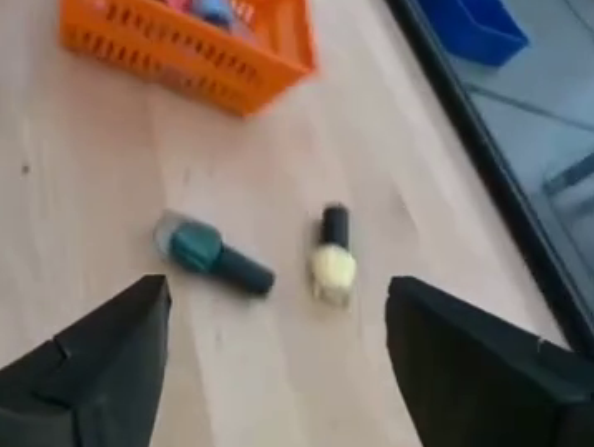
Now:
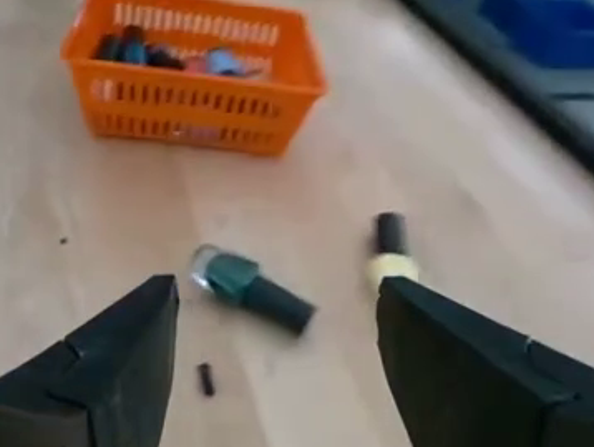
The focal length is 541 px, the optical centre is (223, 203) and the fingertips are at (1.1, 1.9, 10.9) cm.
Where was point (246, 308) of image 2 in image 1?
[205, 277]
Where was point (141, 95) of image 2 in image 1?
[133, 23]
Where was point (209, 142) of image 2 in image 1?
[183, 86]
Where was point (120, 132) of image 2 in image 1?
[94, 51]
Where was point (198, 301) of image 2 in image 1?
[159, 262]
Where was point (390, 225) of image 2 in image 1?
[340, 218]
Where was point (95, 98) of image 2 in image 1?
[80, 11]
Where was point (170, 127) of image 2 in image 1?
[150, 62]
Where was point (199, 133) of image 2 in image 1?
[177, 76]
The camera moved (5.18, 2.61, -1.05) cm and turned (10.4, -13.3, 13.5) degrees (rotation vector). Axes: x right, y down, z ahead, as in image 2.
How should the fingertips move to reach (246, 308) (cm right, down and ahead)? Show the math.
In image 1: (205, 277)
Lens distortion: small
Without the rotation = (205, 277) rotated by (-10.4, 13.3, -13.5) degrees = (365, 370)
Disparity in x = 365 − 246 = 119 px
Pixels from centre = 365 − 223 = 142 px
Depth = (focal length × move right − pixels from centre × move ahead) / disparity = (541 × 5.18 − 142 × (-1.05)) / 119 = (2802.38 − (-149.1)) / 119 = 2951.48 / 119 = 24.8 cm
Right of the camera = (x − centre x) × depth / focal length = (246 − 223) × 24.8 / 541 = 1.1 cm
Down from the camera = (y − centre y) × depth / focal length = (308 − 203) × 24.8 / 541 = 4.8 cm
Offset = (right, down, depth) − fingertips = (1.1, 4.8, 24.8) − (1.1, 1.9, 10.9) = (0.0, 2.9, 13.9) cm
Between the fingers? no
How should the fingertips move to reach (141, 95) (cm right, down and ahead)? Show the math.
In image 1: (133, 23)
Lens distortion: small
Without the rotation = (133, 23) rotated by (-10.4, 13.3, -13.5) degrees = (234, 139)
Disparity in x = 234 − 141 = 93 px
Pixels from centre = 234 − 223 = 11 px
Depth = (focal length × move right − pixels from centre × move ahead) / disparity = (541 × 5.18 − 11 × (-1.05)) / 93 = (2802.38 − (-11.55)) / 93 = 2813.93 / 93 = 30.3 cm
Right of the camera = (x − centre x) × depth / focal length = (141 − 223) × 30.3 / 541 = -4.6 cm
Down from the camera = (y − centre y) × depth / focal length = (95 − 203) × 30.3 / 541 = -6.0 cm
Offset = (right, down, depth) − fingertips = (-4.6, -6.0, 30.3) − (1.1, 1.9, 10.9) = (-5.7, -7.9, 19.4) cm
Between the fingers? no
